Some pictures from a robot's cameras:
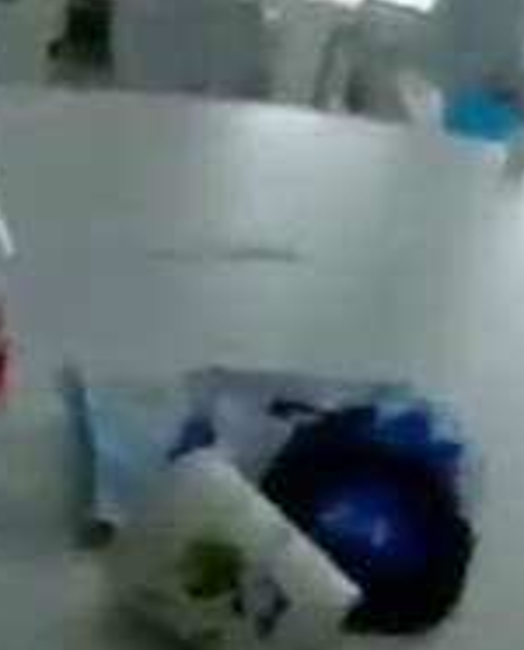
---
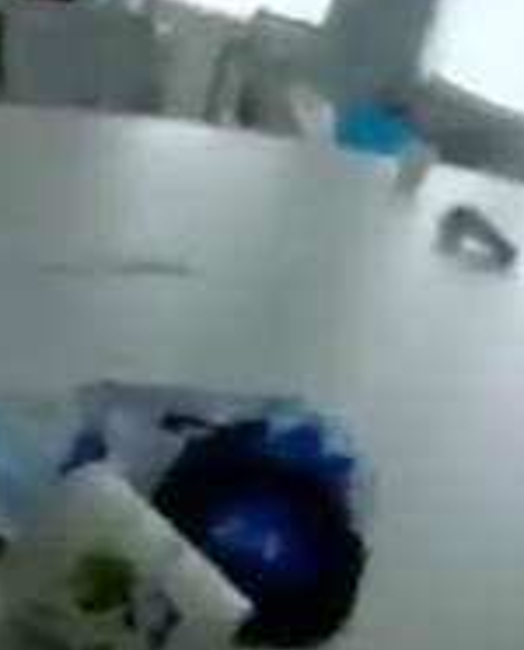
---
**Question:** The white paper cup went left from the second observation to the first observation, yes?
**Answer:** no

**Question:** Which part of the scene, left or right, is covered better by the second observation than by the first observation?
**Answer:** right

